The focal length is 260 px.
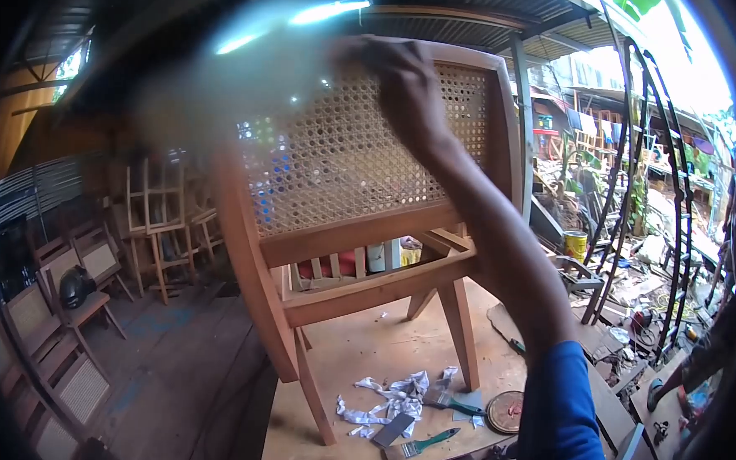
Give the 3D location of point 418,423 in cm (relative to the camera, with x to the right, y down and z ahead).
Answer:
(14.4, 53.5, 55.1)

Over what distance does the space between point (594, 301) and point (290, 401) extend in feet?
6.369

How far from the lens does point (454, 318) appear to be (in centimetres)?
66.9

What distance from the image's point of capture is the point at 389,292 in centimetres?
47.0

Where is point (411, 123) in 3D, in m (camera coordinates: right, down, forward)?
(0.047, -0.115, 0.258)

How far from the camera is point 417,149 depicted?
0.271m

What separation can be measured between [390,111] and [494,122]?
242 mm

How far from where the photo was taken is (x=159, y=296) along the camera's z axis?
185.9 centimetres

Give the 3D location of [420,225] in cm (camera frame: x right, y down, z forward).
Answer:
(9.7, -0.8, 46.8)

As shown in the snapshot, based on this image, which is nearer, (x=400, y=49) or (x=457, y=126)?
(x=400, y=49)

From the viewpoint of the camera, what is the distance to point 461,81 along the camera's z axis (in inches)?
14.05

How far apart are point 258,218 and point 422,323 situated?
0.867 m

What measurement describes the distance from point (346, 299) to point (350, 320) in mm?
675

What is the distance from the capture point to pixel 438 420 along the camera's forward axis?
0.546m

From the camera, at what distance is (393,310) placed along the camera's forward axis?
1097 millimetres

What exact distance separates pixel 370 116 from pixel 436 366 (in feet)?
2.535

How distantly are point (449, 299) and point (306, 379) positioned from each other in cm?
44.0

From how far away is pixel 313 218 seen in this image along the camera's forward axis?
0.370 meters

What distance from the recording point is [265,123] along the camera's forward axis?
289 mm
